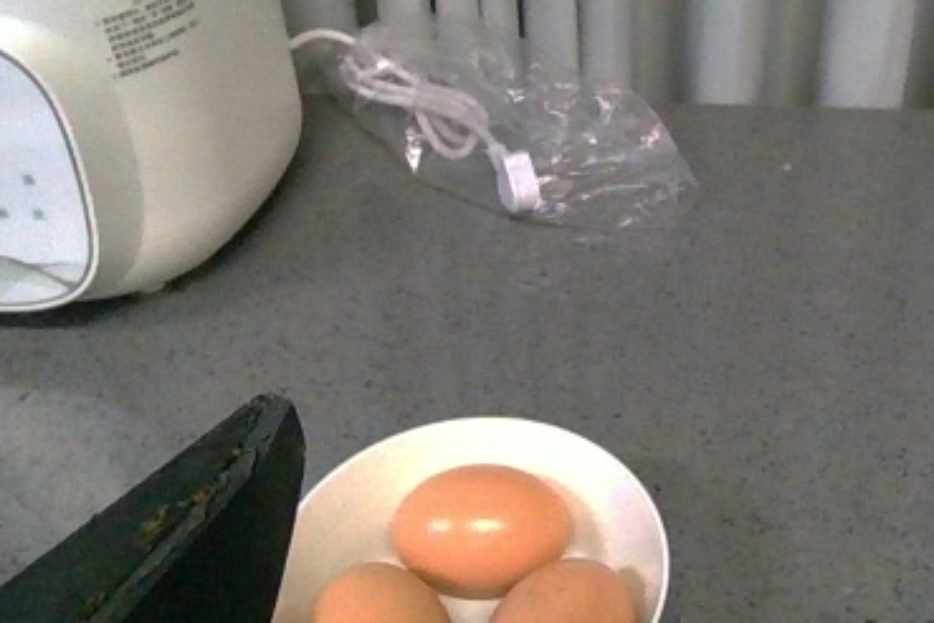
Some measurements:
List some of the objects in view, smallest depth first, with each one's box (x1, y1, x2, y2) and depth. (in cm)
brown egg: [390, 463, 572, 598]; 31.4 cm
clear plastic bag: [339, 18, 699, 230]; 58.9 cm
white power cord: [289, 28, 542, 215]; 59.2 cm

